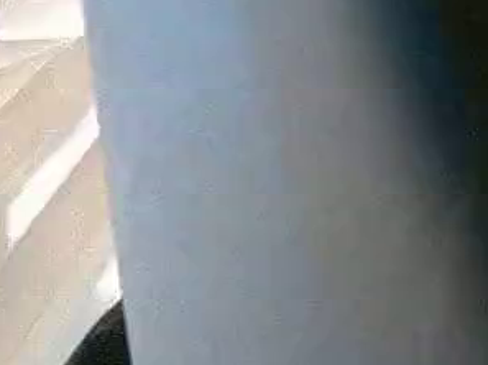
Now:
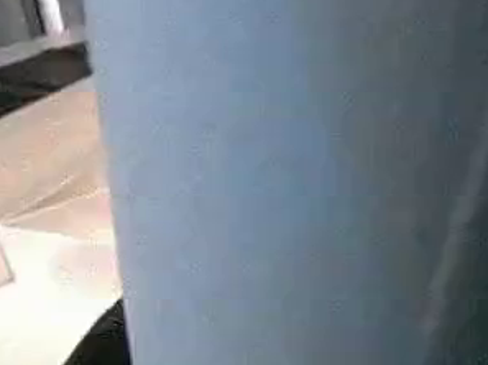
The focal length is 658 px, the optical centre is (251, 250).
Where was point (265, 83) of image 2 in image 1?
out of view
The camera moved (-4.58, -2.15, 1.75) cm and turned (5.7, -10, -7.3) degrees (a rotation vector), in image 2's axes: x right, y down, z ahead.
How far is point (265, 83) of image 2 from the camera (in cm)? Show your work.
Same point in image 1: out of view, so can't triangulate
Depth by eye ~ 3.8 cm
